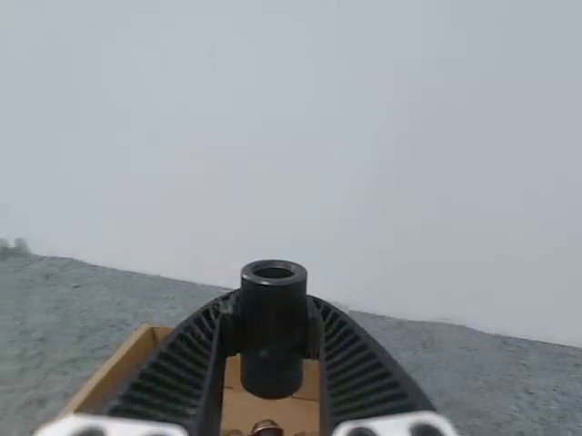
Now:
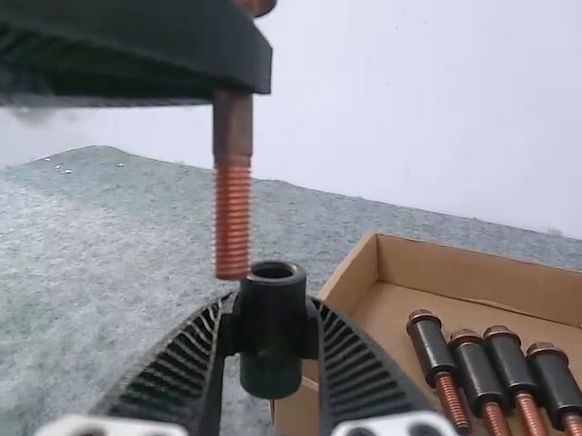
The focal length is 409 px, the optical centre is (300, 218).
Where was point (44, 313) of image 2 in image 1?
out of view
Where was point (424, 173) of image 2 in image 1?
[220, 251]
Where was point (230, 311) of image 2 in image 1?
on the gripper
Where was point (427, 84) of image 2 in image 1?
[218, 168]
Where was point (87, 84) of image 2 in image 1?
moved
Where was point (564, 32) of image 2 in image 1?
[326, 133]
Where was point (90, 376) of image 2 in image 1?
out of view
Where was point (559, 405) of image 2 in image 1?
out of view
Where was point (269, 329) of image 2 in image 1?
moved
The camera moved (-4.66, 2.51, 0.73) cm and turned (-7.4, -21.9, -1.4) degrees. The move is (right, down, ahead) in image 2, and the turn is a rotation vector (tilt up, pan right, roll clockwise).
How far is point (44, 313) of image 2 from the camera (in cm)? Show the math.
Same point in image 1: out of view, so can't triangulate
Depth by eye ≈ 27.9 cm
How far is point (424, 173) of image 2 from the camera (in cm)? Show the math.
Same point in image 1: (220, 251)
Lens distortion: small
Without the rotation = (220, 251) rotated by (7.4, 21.9, 1.4) degrees = (378, 197)
Parallax in x = 378 - 424 = -46 px
Pixels from centre = 378 - 300 = 78 px
Depth = (focal length · move right - pixels from centre · move ahead) / parallax = (409 · (-4.66) - 78 · 0.73) / (-46) = (-1905.94 - 56.94) / (-46) = -1962.88 / (-46) = 42.7 cm
